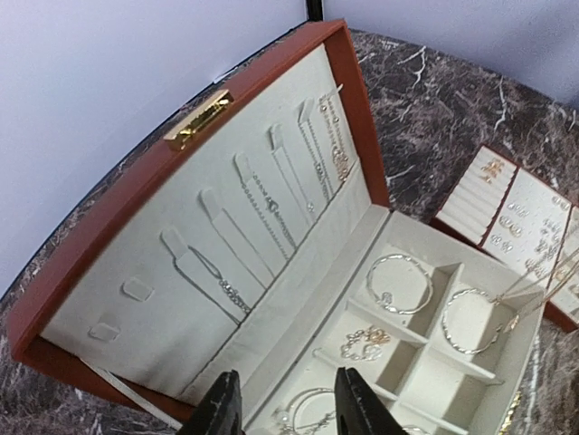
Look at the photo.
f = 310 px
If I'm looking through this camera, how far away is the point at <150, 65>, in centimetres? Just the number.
45.1
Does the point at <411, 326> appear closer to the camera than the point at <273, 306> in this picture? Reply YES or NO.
NO.
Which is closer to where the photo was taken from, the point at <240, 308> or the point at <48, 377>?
point at <240, 308>
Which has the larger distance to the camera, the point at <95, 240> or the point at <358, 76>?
point at <358, 76>
